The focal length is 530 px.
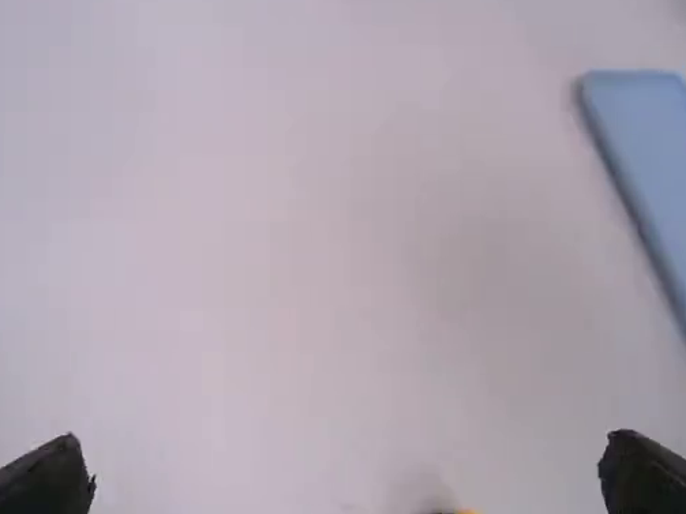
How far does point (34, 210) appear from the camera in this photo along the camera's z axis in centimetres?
21.5

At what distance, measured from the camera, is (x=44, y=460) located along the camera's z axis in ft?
0.266

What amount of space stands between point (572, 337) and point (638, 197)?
19.6 centimetres

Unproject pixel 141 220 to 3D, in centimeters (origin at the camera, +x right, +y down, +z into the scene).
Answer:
(-9.0, -1.6, 23.7)

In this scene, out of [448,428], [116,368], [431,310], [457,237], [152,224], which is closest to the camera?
[116,368]

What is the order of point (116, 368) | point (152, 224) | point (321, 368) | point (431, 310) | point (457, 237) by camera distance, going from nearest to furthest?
point (116, 368) < point (152, 224) < point (321, 368) < point (431, 310) < point (457, 237)

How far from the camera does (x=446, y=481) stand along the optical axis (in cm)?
28.0

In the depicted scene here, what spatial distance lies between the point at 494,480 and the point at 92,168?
0.264 meters

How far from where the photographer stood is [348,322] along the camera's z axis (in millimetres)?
279

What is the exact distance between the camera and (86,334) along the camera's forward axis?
8.27 inches

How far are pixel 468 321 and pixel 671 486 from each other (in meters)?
0.255

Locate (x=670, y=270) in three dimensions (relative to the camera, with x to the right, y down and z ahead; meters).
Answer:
(0.300, 0.012, 0.483)

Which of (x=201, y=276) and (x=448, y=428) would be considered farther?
(x=448, y=428)

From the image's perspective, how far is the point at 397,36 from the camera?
382 mm

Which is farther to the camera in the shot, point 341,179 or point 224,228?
point 341,179

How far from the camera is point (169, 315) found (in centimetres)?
23.0

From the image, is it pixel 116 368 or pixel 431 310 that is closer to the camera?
pixel 116 368

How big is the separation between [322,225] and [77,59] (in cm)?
14.1

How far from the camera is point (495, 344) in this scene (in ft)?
1.094

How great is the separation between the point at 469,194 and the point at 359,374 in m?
0.161

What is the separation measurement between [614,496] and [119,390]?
0.594 ft

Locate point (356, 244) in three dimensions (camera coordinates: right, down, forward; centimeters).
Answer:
(0.8, -0.7, 29.9)

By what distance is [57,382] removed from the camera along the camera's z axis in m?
0.199
